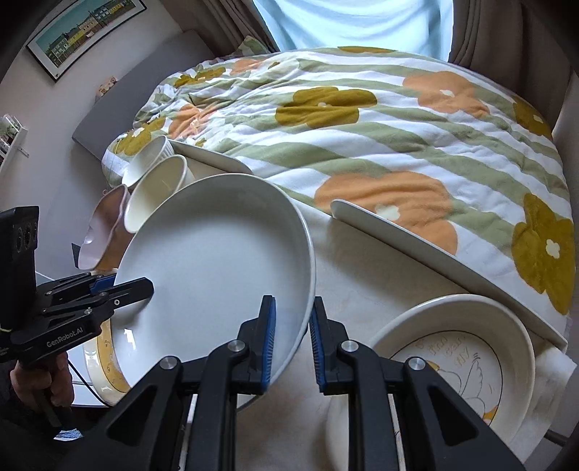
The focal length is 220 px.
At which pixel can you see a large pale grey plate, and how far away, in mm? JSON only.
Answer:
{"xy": [217, 268], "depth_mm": 155}

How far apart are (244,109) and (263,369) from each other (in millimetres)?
769

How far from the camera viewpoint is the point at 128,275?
161 mm

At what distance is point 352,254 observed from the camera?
0.552 feet

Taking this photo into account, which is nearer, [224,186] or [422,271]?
[422,271]

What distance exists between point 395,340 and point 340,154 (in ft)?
1.276

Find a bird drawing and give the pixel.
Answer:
[472,380]

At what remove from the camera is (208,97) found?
73.8 cm

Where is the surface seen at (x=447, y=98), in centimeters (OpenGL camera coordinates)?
(44.1, 41.4, -39.3)

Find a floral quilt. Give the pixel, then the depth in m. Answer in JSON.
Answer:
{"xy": [362, 127], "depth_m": 0.428}

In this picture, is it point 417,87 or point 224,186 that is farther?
point 417,87

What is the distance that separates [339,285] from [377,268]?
0.031 m

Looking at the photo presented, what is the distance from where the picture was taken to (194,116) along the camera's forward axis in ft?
2.435

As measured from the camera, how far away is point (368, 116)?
1.456 feet

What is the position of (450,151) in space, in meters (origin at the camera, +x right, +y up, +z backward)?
(0.350, 0.208, -0.356)

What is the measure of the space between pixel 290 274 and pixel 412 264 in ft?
0.301

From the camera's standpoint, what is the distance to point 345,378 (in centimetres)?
6.6

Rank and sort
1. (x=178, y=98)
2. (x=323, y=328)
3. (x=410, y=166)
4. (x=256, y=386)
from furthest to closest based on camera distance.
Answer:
(x=178, y=98) → (x=410, y=166) → (x=323, y=328) → (x=256, y=386)

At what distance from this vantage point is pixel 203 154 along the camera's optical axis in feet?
0.841

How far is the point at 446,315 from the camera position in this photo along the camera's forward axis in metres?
0.120
